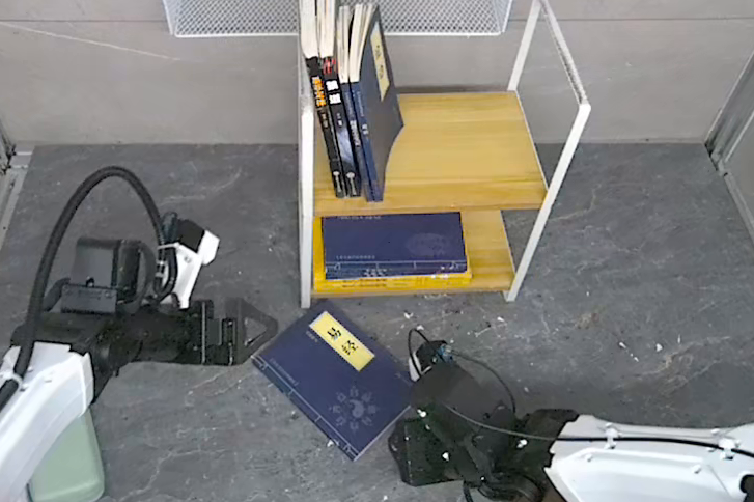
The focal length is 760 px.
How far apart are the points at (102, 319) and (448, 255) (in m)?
0.497
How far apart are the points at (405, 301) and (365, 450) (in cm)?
22.3
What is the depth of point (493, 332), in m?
1.019
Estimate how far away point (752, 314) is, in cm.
104.3
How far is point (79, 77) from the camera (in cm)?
115.9
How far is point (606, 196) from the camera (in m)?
1.178
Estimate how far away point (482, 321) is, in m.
1.028
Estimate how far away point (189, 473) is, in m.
0.892
